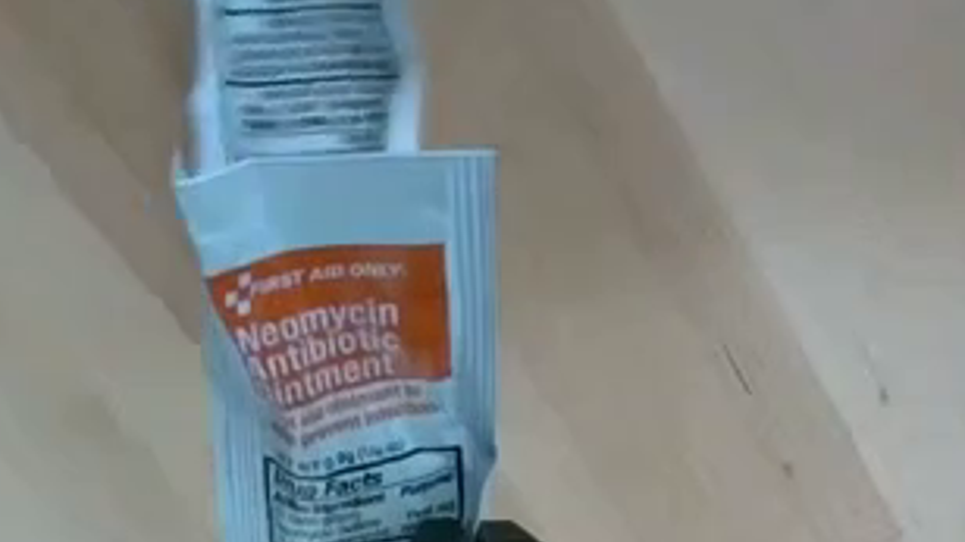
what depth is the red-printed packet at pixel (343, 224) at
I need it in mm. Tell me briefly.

108 mm.

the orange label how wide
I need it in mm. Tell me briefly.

Best guess: 15 mm.

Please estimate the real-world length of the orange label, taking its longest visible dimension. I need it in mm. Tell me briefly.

I'd say 23 mm.

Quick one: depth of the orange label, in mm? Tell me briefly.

The depth is 110 mm.

